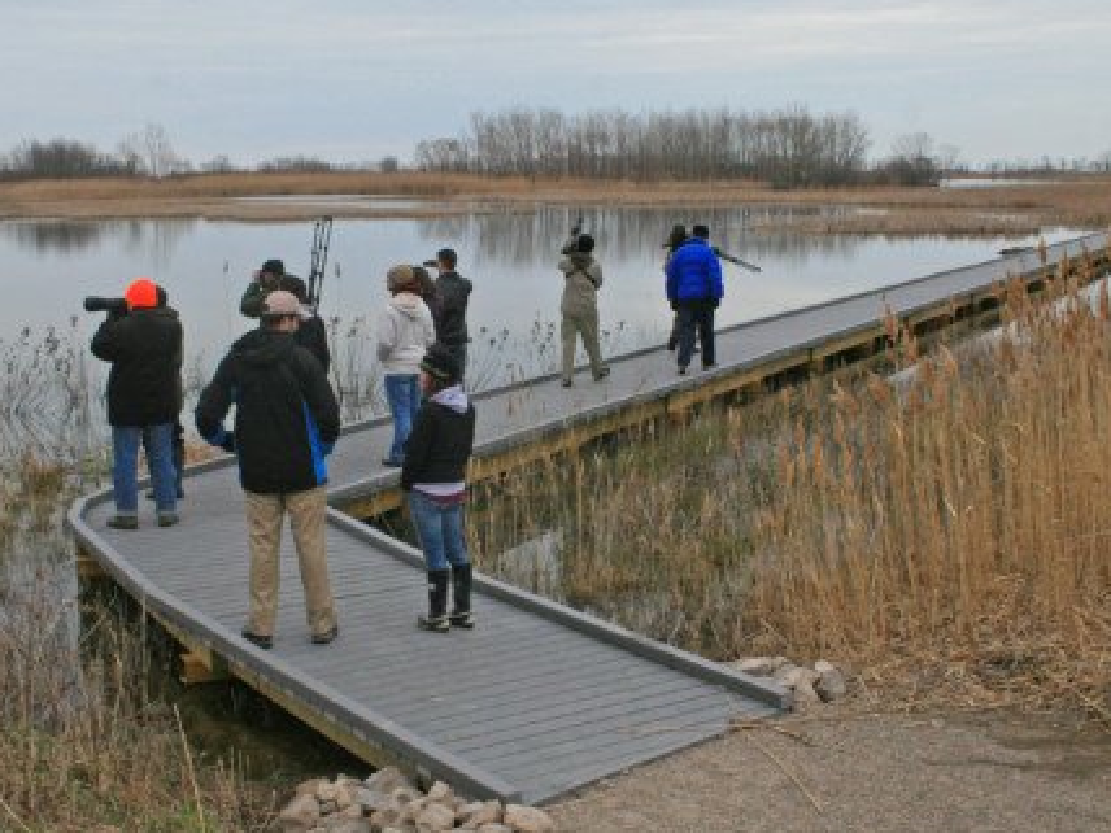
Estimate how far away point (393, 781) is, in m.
5.65
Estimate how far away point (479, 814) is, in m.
5.06
